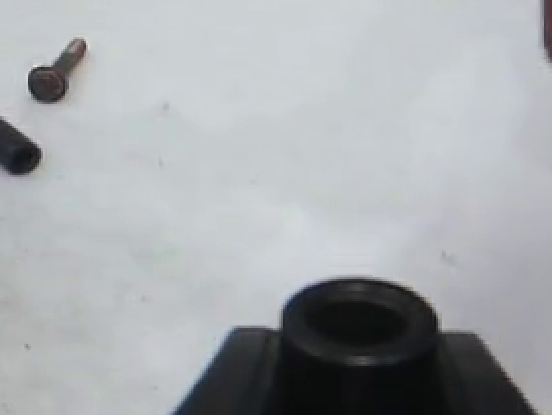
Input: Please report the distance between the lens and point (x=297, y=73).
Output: Estimated at 0.581 m.
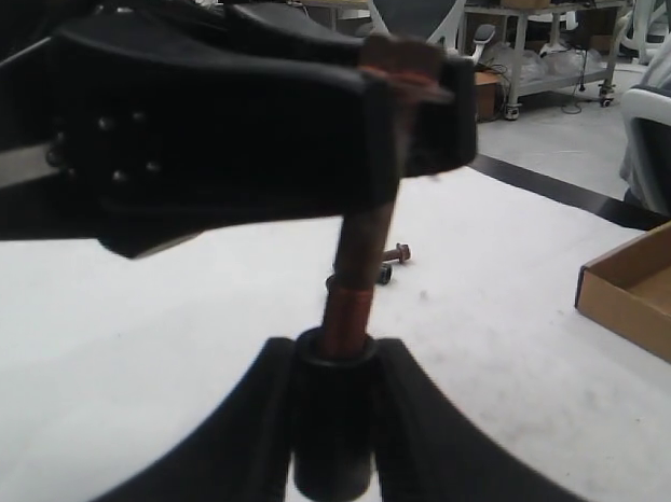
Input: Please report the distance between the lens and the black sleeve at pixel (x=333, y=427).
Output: Estimated at 0.105 m.
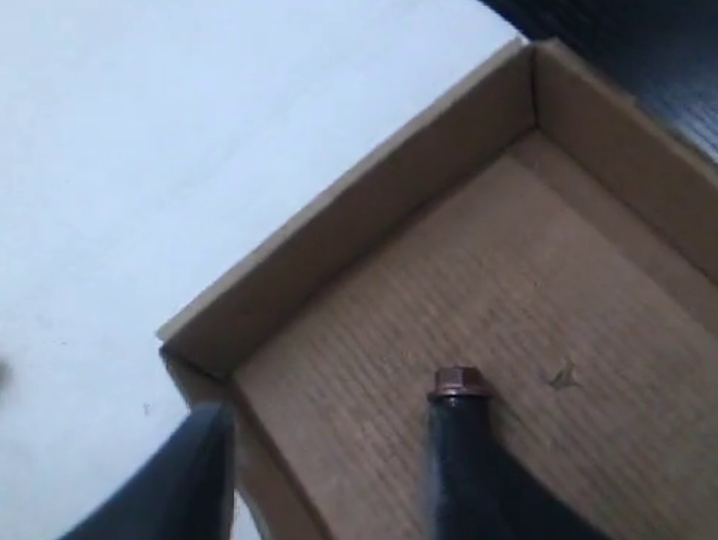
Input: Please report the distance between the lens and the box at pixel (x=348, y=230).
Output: Estimated at 0.248 m.
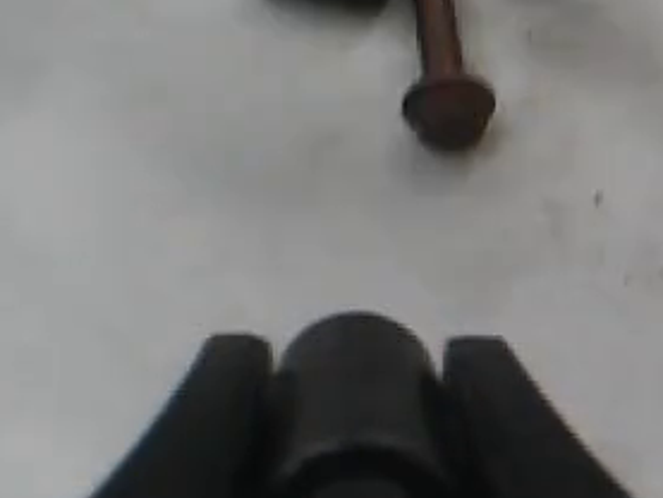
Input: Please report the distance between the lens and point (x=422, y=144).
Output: Estimated at 0.261 m.
